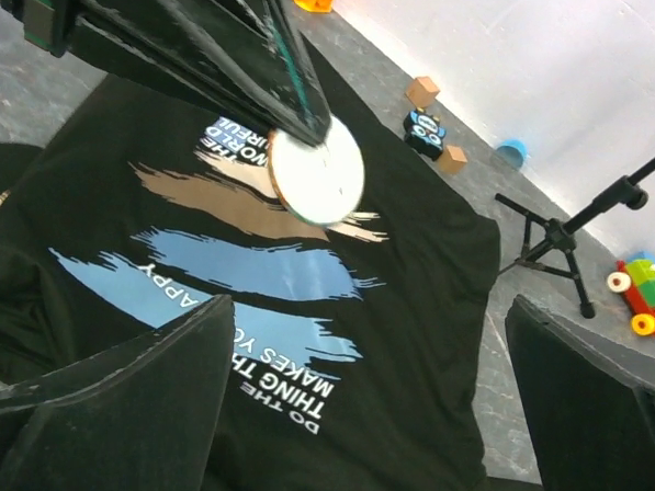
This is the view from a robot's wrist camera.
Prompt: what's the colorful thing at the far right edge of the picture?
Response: a toy with yellow wheels

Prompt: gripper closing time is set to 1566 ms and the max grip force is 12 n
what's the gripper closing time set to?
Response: 1566 ms

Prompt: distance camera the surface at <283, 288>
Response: It's about 15.0 inches away.

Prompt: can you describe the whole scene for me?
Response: a black t-shirt with blue and tan brush strokes and white lettering is spread out on a grey floor. dark gripper parts reach in from the edges, and a round white disc is by the one at the top. near a white wall there are small wooden blocks, a blue cup, a black tripod and a colorful toy.

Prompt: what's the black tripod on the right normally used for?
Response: holding up a camera or similar gear

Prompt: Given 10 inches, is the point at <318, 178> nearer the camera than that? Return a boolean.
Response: true

